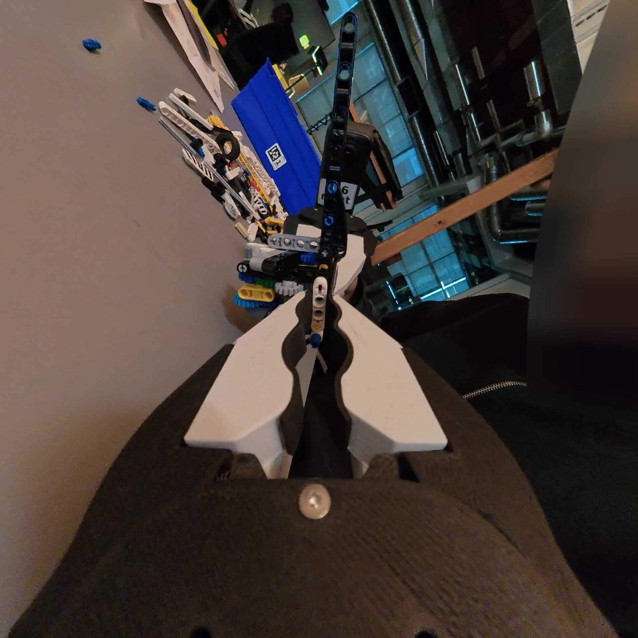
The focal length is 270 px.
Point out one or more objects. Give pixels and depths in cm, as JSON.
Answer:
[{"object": "table", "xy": [86, 241], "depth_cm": 12.8}]

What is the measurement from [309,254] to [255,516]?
0.134 meters

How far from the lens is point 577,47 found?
180.3 cm

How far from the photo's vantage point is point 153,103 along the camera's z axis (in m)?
0.248

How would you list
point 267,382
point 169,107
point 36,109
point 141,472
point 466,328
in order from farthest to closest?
point 466,328 → point 169,107 → point 36,109 → point 267,382 → point 141,472

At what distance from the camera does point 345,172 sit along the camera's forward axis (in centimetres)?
26.9

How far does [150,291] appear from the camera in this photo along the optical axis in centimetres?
15.0

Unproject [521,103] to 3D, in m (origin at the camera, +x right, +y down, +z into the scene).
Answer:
(2.352, -2.499, 3.104)

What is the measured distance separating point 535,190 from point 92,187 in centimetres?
353.9

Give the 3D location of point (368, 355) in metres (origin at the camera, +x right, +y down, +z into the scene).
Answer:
(0.017, 0.012, 0.090)

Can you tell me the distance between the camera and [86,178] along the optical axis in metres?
0.144

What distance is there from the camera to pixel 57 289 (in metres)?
0.108

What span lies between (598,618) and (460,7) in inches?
218.26

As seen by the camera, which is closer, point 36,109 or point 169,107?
point 36,109

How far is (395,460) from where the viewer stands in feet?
0.198

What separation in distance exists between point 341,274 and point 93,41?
24.8 cm

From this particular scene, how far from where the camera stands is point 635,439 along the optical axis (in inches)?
8.30

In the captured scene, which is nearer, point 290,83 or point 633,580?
point 633,580
